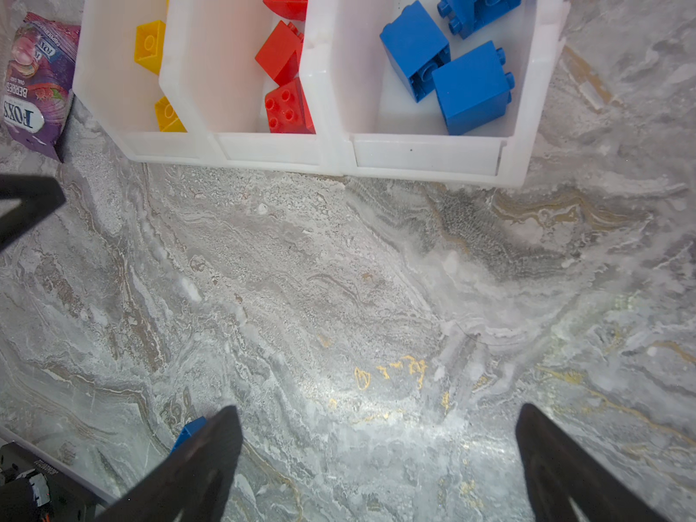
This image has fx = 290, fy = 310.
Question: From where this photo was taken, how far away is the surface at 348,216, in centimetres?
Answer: about 24.3 cm

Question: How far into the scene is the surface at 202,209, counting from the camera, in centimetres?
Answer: about 31.5 cm

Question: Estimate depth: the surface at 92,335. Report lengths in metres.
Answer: about 0.387 m

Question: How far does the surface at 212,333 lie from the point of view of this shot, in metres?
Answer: about 0.304 m

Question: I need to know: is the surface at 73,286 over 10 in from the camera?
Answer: yes

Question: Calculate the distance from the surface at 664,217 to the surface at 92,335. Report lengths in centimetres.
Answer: about 55.3 cm

